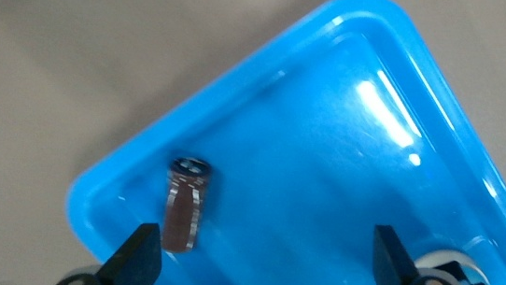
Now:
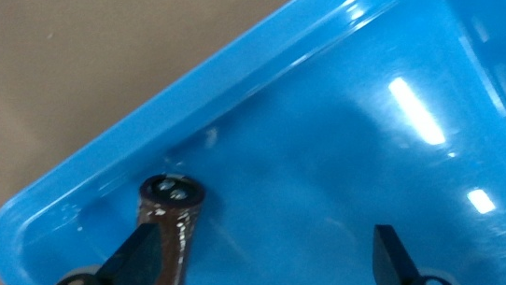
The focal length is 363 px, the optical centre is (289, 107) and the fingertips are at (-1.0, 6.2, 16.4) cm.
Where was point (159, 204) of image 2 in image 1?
[181, 174]
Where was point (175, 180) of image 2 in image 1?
[191, 161]
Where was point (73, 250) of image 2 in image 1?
[118, 214]
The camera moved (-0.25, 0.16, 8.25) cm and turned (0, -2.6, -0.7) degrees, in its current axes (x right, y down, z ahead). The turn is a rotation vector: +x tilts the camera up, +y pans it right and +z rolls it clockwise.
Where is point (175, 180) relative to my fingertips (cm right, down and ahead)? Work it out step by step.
Match in image 1: (191, 161)
Lens distortion: small
Without the rotation = (191, 161) rotated by (0, 2.6, 0.7) degrees = (208, 159)
Disparity in x = 208 − 175 = 33 px
Pixels from centre = 208 − 289 = -81 px
Depth = (focal length × move right − pixels from centre × move ahead) ÷ disparity = (363 × (-0.25) − (-81) × 8.25) ÷ 33 = (-90.75 − (-668.25)) ÷ 33 = 577.5 ÷ 33 = 17.5 cm
Right of the camera = (x − centre x) × depth ÷ focal length = (175 − 289) × 17.5 ÷ 363 = -5.5 cm
Down from the camera = (y − centre y) × depth ÷ focal length = (180 − 107) × 17.5 ÷ 363 = 3.5 cm
From the fingertips = (right, down, depth) − fingertips = (-5.5, 3.5, 17.5) − (-1.0, 6.2, 16.4) = (-4.5, -2.7, 1.1) cm
Between the fingers? no
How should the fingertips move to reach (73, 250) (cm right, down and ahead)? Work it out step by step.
Match in image 1: (118, 214)
Lens distortion: small
Without the rotation = (118, 214) rotated by (0, 2.6, 0.7) degrees = (136, 210)
Disparity in x = 136 − 73 = 63 px
Pixels from centre = 136 − 289 = -153 px
Depth = (focal length × move right − pixels from centre × move ahead) ÷ disparity = (363 × (-0.25) − (-153) × 8.25) ÷ 63 = (-90.75 − (-1262.25)) ÷ 63 = 1171.5 ÷ 63 = 18.6 cm
Right of the camera ≈ -11.2 cm
Down from the camera ≈ 7.4 cm
From the fingertips = (right, down, depth) − fingertips = (-11.2, 7.4, 18.6) − (-1.0, 6.2, 16.4) = (-10.2, 1.2, 2.2) cm
Between the fingers? no
